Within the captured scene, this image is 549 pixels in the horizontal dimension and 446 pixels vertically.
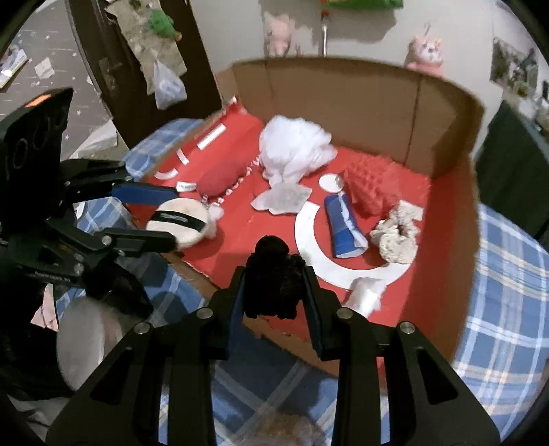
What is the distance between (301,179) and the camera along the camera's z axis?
0.868 feet

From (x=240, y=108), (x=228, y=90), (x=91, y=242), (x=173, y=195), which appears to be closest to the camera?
(x=91, y=242)

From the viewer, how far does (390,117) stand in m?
0.211

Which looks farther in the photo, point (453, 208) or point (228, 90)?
point (228, 90)

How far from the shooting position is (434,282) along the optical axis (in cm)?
14.0

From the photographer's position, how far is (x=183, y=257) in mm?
204

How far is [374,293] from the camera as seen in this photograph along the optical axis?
14.2 centimetres

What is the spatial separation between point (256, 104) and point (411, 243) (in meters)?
0.307

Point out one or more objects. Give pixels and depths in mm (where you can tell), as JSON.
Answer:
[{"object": "box", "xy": [443, 113]}, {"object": "puff", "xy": [178, 223], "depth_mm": 149}, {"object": "loofah", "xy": [292, 148], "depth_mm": 223}]

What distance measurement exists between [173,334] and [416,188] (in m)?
0.286

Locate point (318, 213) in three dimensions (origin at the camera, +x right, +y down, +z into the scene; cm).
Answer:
(5.0, -0.6, 22.9)

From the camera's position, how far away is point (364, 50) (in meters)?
0.697

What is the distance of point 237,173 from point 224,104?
136 mm

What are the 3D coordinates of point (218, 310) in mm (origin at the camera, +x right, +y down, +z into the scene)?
(-23, 38, 81)

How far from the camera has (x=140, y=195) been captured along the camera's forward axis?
0.491 ft

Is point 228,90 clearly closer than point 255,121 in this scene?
Yes

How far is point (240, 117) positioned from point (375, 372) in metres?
0.373

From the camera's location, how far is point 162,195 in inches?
6.16
